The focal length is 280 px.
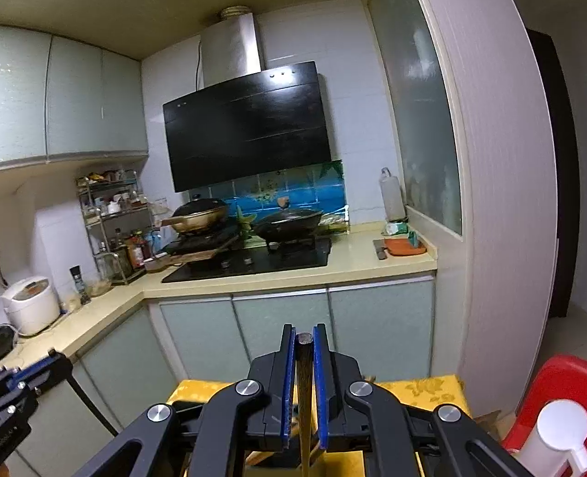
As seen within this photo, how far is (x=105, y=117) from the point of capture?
1.171m

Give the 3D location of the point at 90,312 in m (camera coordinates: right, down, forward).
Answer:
(-0.851, 0.284, 0.928)

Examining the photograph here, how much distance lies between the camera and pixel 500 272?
1.933ft

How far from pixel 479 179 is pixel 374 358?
772 millimetres

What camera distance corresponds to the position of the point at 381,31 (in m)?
1.057

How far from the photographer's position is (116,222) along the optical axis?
1.369 meters

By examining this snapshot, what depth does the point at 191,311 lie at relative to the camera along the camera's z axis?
3.575 feet

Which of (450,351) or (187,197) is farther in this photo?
(187,197)

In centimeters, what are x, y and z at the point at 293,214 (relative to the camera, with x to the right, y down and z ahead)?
(-0.2, -9.6, 115.1)

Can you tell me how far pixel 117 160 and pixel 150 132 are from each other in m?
0.296

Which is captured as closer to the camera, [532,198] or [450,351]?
[532,198]

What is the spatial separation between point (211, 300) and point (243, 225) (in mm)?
597

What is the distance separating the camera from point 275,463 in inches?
11.50

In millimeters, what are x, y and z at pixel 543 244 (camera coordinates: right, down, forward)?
(671, -4, 546)

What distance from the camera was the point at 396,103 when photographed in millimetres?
1183

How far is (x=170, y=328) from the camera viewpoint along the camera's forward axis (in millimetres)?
1141

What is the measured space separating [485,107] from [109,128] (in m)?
1.620

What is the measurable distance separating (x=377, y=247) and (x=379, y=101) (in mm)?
770

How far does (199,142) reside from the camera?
1359 mm

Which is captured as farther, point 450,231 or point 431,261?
point 431,261

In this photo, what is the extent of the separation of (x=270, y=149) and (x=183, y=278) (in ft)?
2.348

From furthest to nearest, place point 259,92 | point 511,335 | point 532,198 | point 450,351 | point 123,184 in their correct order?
1. point 123,184
2. point 259,92
3. point 450,351
4. point 511,335
5. point 532,198

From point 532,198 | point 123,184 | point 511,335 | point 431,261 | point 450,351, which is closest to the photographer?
point 532,198
